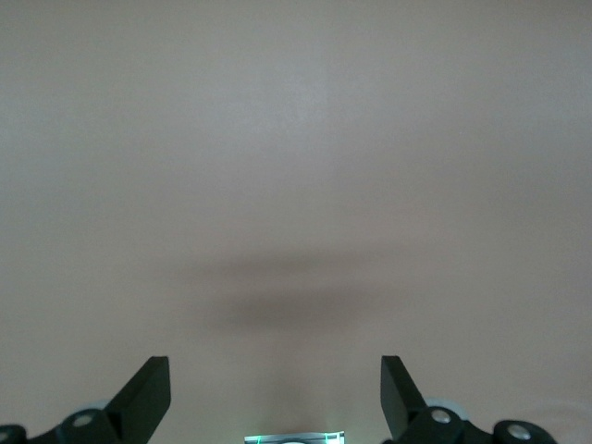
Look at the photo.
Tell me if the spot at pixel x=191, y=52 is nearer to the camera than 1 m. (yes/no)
yes

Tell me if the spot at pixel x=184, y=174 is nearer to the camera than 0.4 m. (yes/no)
no

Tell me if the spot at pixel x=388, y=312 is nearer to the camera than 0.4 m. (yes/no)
no

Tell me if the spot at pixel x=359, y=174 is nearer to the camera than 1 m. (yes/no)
yes

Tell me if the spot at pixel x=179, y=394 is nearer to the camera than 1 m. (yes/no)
yes

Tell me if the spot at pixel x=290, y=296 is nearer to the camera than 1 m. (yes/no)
yes

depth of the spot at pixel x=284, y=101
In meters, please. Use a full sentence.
The depth of the spot at pixel x=284, y=101 is 0.592 m.

